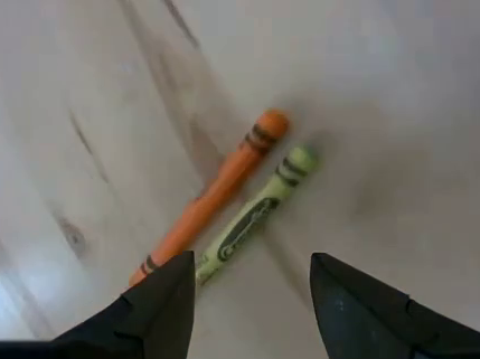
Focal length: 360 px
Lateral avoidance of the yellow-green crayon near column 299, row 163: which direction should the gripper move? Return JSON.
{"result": "left"}
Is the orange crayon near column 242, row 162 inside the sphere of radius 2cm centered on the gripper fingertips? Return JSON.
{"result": false}
